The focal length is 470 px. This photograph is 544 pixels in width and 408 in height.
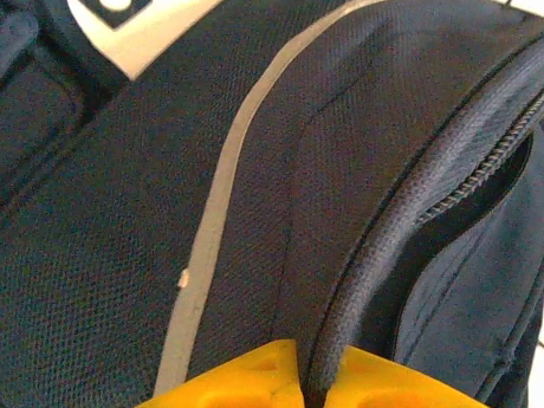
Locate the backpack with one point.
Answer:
(156,207)

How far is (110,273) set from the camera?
6.25 inches

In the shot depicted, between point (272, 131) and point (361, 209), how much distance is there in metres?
0.053

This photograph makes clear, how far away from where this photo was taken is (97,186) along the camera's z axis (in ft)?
0.565

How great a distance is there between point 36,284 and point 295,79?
4.41 inches

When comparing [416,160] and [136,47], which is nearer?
[416,160]

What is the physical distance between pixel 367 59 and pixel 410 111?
32 millimetres

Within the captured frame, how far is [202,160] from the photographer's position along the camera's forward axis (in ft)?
0.517

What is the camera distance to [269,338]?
0.107m

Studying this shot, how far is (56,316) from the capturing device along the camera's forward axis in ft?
0.519

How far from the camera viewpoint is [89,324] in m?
0.155

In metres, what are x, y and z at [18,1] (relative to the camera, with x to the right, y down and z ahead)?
(-0.106, -0.085, 0.199)

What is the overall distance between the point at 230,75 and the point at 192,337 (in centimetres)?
9.0

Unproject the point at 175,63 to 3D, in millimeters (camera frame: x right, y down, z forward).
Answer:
(-38, -55, 185)

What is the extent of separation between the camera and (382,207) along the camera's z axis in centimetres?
7.4

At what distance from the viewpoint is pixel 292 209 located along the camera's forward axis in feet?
0.359

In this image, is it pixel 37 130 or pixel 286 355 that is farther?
pixel 37 130

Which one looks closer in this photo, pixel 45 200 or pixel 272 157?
pixel 272 157
